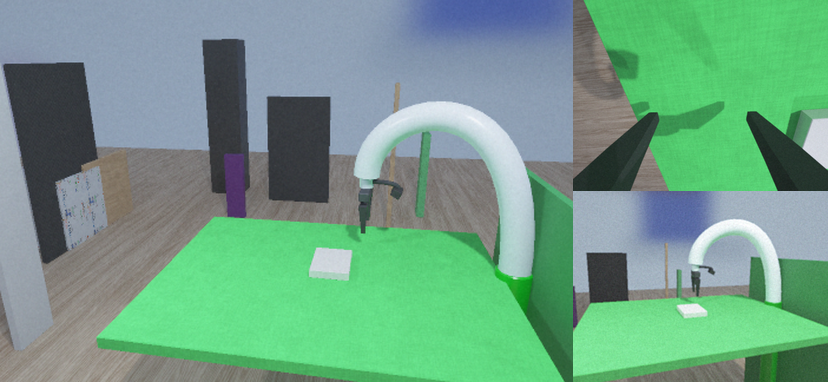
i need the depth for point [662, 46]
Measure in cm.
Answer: about 15 cm
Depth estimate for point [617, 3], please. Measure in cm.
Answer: about 13 cm
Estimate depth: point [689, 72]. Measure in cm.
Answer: about 16 cm
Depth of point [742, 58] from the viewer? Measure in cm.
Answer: about 15 cm
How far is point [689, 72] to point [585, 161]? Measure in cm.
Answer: about 192 cm
